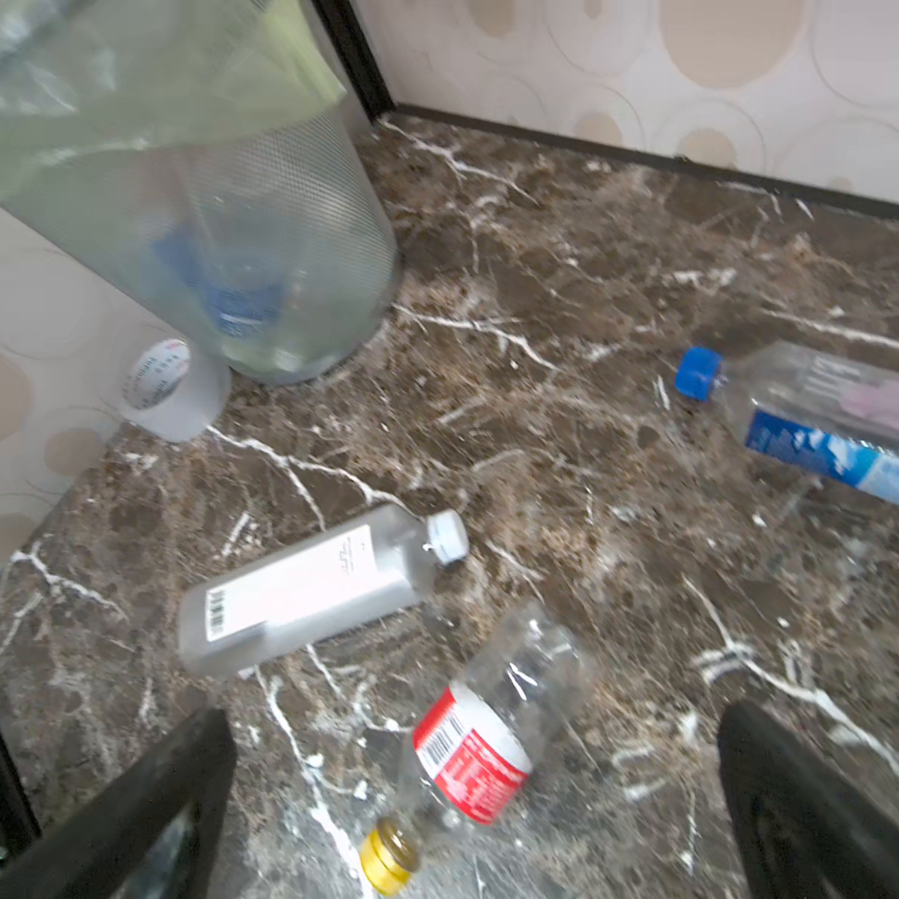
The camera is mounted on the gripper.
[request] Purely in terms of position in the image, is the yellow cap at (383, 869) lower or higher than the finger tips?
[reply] lower
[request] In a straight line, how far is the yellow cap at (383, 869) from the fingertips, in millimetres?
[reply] 233 millimetres
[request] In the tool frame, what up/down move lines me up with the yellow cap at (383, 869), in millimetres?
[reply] down by 214 millimetres
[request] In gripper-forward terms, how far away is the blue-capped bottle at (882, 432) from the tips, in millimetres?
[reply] 174 millimetres
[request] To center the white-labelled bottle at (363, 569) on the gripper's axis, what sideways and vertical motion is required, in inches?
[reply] left by 2.7 inches / down by 4.8 inches
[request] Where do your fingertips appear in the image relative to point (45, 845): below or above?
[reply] above
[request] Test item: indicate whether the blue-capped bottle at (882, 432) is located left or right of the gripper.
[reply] right
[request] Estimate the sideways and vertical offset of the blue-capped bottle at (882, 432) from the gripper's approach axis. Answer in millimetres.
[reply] right by 216 millimetres / down by 26 millimetres
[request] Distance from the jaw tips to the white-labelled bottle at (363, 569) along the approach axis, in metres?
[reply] 0.190 metres
